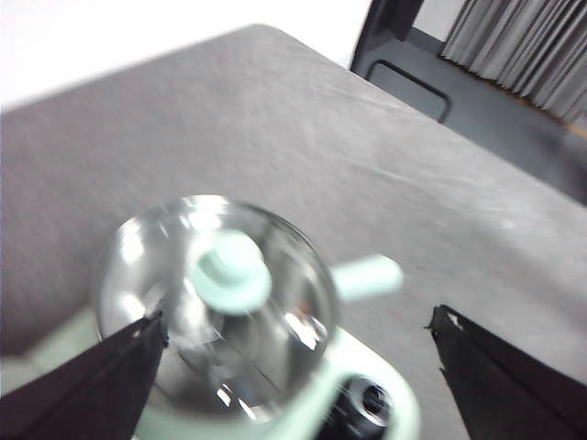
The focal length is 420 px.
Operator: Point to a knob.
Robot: <231, 271>
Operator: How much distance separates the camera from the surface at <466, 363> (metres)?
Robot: Looks like 0.100 m.
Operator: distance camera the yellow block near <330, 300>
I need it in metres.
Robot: I don't see a yellow block.
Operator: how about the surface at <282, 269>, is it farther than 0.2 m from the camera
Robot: yes
